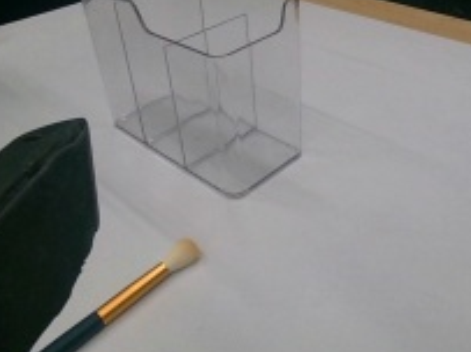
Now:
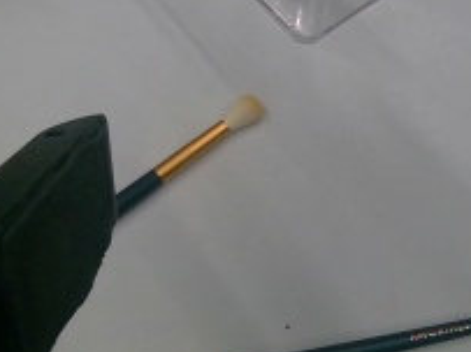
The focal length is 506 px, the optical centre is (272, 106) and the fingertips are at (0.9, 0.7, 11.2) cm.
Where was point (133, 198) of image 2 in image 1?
[75, 338]
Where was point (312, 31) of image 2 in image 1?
[239, 188]
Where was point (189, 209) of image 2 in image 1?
[130, 346]
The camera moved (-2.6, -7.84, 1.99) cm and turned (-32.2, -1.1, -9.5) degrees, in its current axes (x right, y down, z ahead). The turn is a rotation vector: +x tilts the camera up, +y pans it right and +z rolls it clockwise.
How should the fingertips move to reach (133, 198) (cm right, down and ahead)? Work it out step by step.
Same point in image 1: (75, 338)
Lens distortion: small
Without the rotation = (75, 338) rotated by (32.2, 1.1, 9.5) degrees = (89, 8)
Shift in y = 8 - 198 = -190 px
Pixels from centre = 8 - 106 = -98 px
Depth = (focal length * move down - pixels from centre * move ahead) / shift = (506 * (-7.84) - (-98) * 1.99) / (-190) = (-3967.04 - (-195.02)) / (-190) = -3772.02 / (-190) = 19.9 cm
Right of the camera = (x - centre x) * depth / focal length = (133 - 272) * 19.9 / 506 = -5.5 cm
Down from the camera = (y - centre y) * depth / focal length = (198 - 106) * 19.9 / 506 = 3.6 cm
Offset = (right, down, depth) - fingertips = (-5.5, 3.6, 19.9) - (0.9, 0.7, 11.2) = (-6.4, 2.9, 8.7) cm
Between the fingers? no
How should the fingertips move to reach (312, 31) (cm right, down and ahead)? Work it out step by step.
Same point in image 1: (239, 188)
Lens distortion: small
Without the rotation = (239, 188) rotated by (32.2, 1.1, 9.5) degrees = (258, -114)
Shift in y = -114 - 31 = -145 px
Pixels from centre = -114 - 106 = -220 px
Depth = (focal length * move down - pixels from centre * move ahead) / shift = (506 * (-7.84) - (-220) * 1.99) / (-145) = (-3967.04 - (-437.8)) / (-145) = -3529.24 / (-145) = 24.3 cm
Right of the camera = (x - centre x) * depth / focal length = (312 - 272) * 24.3 / 506 = 1.9 cm
Down from the camera = (y - centre y) * depth / focal length = (31 - 106) * 24.3 / 506 = -3.6 cm
Offset = (right, down, depth) - fingertips = (1.9, -3.6, 24.3) - (0.9, 0.7, 11.2) = (1.0, -4.3, 13.1) cm
Between the fingers? no
